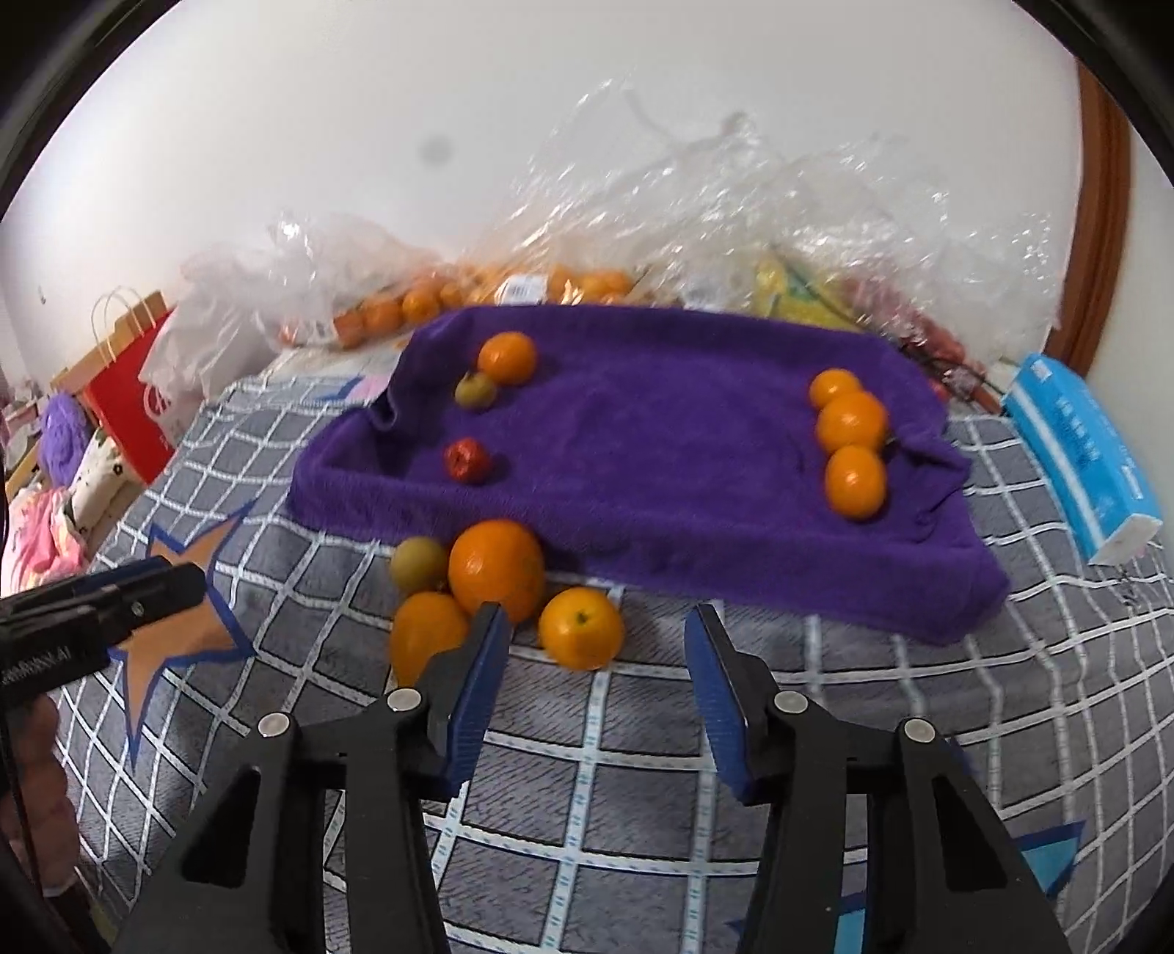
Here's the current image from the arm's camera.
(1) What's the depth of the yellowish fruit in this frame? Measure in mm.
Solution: 181 mm
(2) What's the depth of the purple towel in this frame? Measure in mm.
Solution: 251 mm
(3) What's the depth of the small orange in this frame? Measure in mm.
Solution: 151 mm
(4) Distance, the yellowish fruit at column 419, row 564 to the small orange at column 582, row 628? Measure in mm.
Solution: 78 mm
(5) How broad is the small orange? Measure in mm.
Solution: 31 mm
